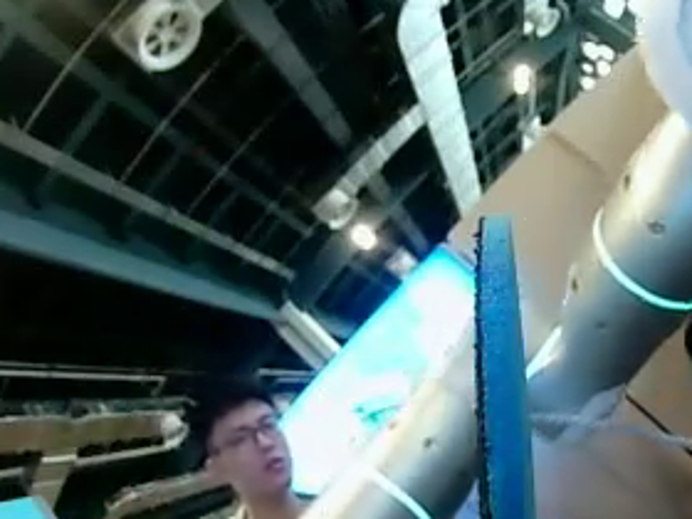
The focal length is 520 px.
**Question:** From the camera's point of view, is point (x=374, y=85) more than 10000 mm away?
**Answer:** Nope

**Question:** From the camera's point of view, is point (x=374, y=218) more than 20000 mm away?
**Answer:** Nope

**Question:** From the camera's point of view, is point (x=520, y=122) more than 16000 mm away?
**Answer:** Nope

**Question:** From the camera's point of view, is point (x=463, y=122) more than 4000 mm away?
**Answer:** Yep

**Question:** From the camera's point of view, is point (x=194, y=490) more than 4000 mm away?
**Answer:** Yep

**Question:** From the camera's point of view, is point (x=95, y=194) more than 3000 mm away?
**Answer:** Yep

